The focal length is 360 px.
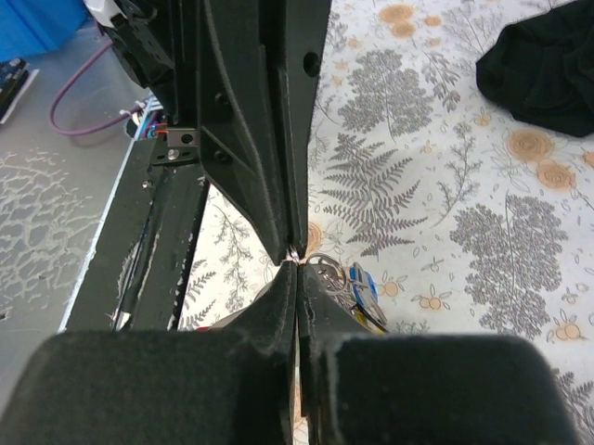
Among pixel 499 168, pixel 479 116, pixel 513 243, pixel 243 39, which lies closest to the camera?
pixel 243 39

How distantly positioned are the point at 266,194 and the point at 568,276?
0.879ft

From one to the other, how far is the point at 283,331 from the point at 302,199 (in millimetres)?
75

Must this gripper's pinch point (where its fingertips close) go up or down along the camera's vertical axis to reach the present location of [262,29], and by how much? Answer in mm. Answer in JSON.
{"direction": "up", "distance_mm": 96}

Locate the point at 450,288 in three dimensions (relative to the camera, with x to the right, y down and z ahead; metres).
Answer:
(0.124, 0.051, 0.298)

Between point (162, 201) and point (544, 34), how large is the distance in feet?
1.457

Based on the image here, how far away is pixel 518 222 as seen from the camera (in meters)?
0.312

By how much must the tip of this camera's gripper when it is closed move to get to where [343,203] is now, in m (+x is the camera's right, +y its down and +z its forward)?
(0.044, -0.042, 0.215)

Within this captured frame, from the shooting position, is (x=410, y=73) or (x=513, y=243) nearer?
(x=513, y=243)

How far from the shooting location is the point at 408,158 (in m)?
0.373

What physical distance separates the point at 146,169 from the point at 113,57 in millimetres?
305

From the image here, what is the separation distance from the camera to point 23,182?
1.646 feet

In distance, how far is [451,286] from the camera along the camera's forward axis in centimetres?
29.9

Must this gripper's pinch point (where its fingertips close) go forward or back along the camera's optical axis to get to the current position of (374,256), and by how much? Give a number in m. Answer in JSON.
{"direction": "forward", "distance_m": 0.179}

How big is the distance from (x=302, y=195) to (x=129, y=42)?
0.328 meters

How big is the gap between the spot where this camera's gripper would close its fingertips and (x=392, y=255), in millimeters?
194

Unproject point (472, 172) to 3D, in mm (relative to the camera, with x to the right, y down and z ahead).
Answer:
(165, -52, 346)

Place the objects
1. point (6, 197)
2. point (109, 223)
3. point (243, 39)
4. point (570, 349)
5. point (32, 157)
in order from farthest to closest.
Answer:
1. point (32, 157)
2. point (6, 197)
3. point (109, 223)
4. point (570, 349)
5. point (243, 39)

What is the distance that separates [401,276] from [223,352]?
0.297 m

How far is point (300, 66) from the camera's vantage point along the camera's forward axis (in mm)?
146

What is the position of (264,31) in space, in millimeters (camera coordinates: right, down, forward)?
(-14, -77, 142)

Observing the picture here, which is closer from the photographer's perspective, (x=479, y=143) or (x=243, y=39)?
(x=243, y=39)

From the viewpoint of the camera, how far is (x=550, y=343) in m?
0.261

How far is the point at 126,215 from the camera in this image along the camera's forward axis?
0.422m

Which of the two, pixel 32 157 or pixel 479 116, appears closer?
pixel 479 116

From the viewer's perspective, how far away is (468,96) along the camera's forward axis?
39.4cm

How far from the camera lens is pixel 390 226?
0.340 m
